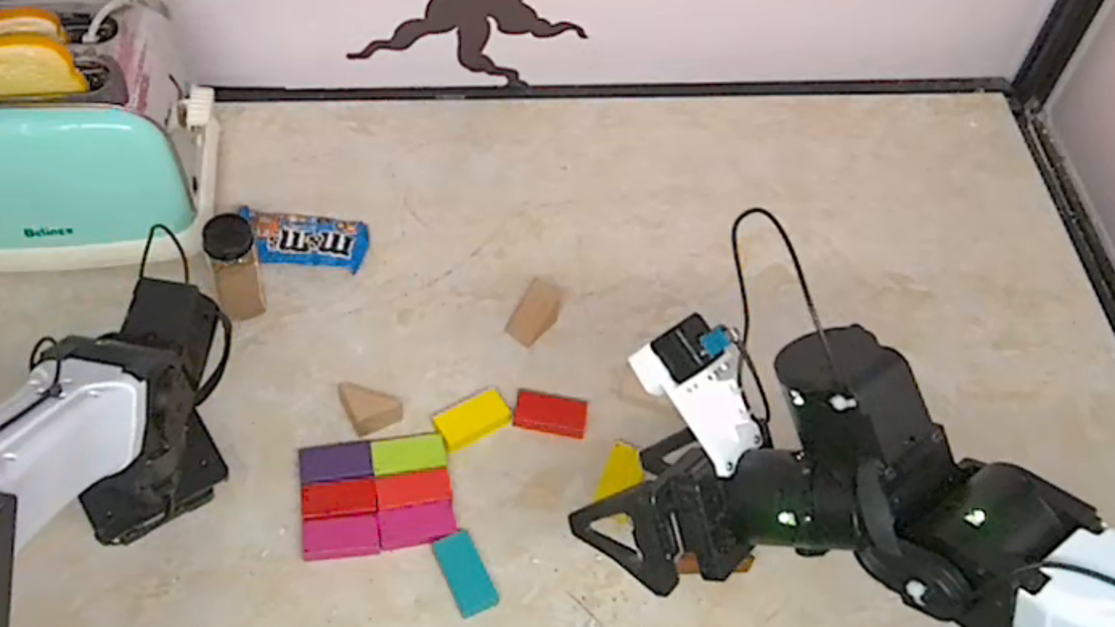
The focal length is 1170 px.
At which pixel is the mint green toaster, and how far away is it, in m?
(40, 126), 0.970 m
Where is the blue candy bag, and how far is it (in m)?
(291, 238), 1.100 m
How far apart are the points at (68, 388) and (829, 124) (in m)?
0.87
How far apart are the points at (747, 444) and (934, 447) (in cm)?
11.9
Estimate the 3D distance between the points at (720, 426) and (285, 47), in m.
0.71
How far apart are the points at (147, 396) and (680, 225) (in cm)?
61.4
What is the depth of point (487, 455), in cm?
97.0
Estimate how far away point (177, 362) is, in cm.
71.7
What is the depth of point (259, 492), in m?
0.96
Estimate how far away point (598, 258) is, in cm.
109.8
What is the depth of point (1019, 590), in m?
0.55
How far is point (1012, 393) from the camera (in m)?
1.01
